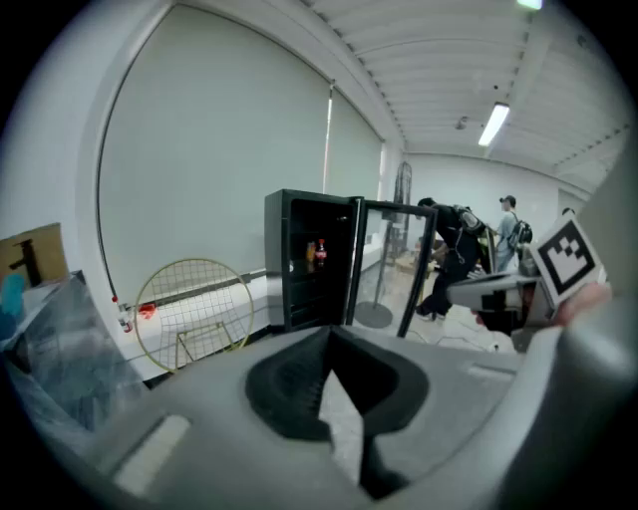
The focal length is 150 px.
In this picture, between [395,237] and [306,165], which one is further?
[306,165]

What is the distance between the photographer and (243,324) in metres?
0.901

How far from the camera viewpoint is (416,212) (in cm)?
64.7

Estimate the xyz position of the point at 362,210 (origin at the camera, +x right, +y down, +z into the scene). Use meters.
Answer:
(0.163, -0.199, 0.678)

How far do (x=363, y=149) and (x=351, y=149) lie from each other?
1.248 feet

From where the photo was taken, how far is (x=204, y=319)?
69.1 centimetres

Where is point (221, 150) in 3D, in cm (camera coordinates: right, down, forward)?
(-65.6, -64.1, 72.3)

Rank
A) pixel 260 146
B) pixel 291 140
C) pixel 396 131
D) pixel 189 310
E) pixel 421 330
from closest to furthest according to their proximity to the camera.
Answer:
pixel 189 310 < pixel 260 146 < pixel 291 140 < pixel 421 330 < pixel 396 131

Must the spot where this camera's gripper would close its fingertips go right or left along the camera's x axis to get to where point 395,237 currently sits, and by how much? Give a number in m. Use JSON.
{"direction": "right", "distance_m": 0.341}

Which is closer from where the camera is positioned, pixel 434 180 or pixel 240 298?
pixel 240 298

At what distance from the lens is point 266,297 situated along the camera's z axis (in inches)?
39.88

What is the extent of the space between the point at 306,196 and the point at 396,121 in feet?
10.652

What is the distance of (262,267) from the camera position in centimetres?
117.3

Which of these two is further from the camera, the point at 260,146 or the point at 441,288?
the point at 441,288

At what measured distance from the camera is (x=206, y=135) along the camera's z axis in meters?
0.622

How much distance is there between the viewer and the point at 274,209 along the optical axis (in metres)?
0.625

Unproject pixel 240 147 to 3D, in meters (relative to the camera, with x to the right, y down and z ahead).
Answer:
(-0.573, -0.702, 0.803)

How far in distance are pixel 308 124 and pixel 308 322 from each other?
5.433 ft

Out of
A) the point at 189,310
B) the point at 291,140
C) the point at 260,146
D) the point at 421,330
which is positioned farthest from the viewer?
the point at 421,330

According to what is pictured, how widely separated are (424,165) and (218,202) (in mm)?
3968

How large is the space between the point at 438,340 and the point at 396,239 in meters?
1.158

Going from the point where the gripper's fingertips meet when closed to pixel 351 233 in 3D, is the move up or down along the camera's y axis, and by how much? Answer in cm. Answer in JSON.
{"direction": "up", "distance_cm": 15.3}

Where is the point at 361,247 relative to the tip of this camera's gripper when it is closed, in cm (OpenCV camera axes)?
(15.9, -8.3, 61.9)

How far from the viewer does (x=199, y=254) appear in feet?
2.603

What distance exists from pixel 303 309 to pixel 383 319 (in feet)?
1.833

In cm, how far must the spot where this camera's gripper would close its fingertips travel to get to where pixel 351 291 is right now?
72.4

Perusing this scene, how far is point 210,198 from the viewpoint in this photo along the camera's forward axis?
768 mm
